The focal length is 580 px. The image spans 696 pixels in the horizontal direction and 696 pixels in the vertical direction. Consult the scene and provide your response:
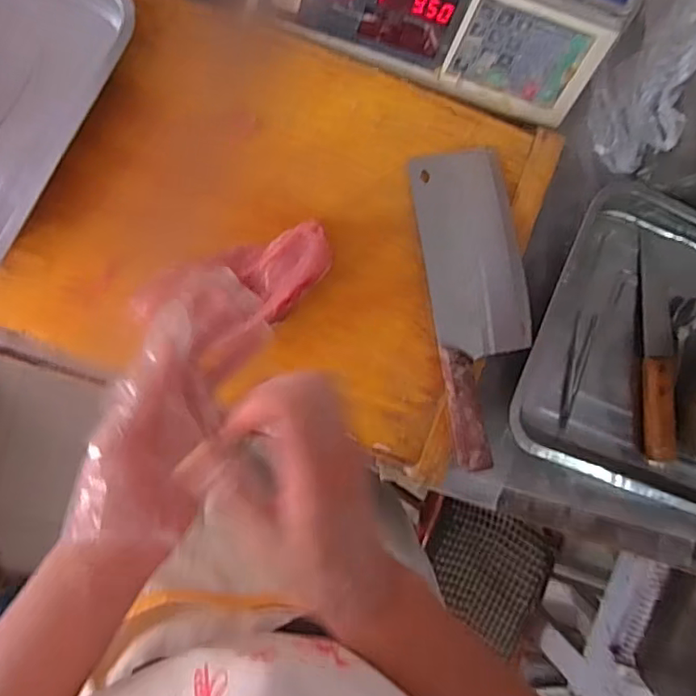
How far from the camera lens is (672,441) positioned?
25.62 inches

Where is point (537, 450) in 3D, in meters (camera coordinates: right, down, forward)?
(0.189, 0.101, 0.615)

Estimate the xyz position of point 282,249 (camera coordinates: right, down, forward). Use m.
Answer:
(-0.061, -0.090, 0.510)

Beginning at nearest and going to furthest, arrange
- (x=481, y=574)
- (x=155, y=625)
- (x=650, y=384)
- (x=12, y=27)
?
1. (x=155, y=625)
2. (x=12, y=27)
3. (x=650, y=384)
4. (x=481, y=574)

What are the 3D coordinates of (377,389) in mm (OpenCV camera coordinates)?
(27, 39, 574)

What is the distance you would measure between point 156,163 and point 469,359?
0.354m

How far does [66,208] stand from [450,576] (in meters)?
0.920

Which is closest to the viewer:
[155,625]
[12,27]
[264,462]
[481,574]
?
[264,462]

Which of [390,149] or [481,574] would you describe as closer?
[390,149]

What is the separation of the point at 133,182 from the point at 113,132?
0.048 meters

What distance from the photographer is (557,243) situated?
61.8 cm

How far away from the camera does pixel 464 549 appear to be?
1.116m

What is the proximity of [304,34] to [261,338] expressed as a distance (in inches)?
12.06

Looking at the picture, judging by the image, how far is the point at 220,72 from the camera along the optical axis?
1.689 ft

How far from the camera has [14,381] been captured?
1.326m

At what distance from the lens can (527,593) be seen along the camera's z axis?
1.148 m

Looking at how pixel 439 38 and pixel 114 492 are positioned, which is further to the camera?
pixel 439 38

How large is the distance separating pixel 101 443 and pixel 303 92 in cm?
37.5

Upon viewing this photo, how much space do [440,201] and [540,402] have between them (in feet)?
0.804

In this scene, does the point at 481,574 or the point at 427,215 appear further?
the point at 481,574

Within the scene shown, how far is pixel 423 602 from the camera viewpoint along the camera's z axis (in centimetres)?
36.0

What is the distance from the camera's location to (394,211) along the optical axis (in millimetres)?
555

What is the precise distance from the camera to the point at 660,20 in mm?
559
